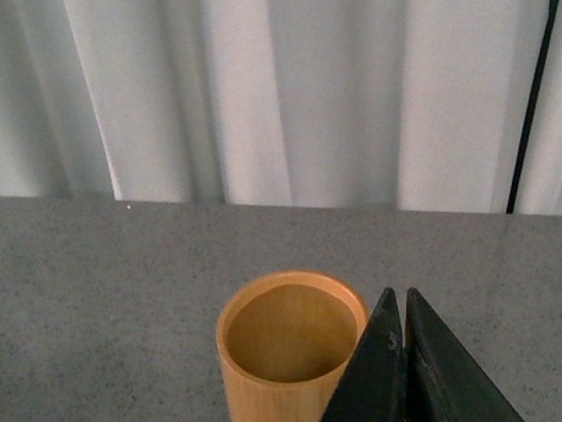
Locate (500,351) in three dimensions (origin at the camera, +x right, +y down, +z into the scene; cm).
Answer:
(17.5, 11.3, 43.3)

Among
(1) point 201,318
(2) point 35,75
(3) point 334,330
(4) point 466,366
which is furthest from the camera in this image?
(2) point 35,75

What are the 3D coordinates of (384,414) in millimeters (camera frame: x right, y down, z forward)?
(13, 25, 70)

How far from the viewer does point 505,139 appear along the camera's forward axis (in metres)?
0.533

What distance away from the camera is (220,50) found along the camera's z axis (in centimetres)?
52.5

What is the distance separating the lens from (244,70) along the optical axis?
0.521 metres

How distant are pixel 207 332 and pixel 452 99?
306 mm

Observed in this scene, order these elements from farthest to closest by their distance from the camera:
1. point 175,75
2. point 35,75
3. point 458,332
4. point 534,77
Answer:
point 35,75 → point 175,75 → point 534,77 → point 458,332

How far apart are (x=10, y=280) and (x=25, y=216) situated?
10.5 centimetres

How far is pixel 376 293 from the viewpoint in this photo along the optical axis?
49.6 centimetres

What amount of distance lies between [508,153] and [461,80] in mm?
104

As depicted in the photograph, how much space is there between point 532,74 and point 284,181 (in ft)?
0.895

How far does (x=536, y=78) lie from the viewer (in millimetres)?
523

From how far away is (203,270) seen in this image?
1.756 feet

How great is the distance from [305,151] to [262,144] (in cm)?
4.5

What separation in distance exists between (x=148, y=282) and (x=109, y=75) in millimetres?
199

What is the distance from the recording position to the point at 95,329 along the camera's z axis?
485 mm

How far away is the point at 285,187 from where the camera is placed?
60.1cm

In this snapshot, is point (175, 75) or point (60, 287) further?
point (175, 75)

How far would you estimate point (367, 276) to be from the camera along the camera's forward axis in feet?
1.690

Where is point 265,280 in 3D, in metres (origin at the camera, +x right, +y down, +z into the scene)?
(-0.008, 0.039, 0.320)

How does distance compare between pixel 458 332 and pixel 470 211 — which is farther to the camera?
pixel 470 211

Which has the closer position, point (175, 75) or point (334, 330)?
point (334, 330)
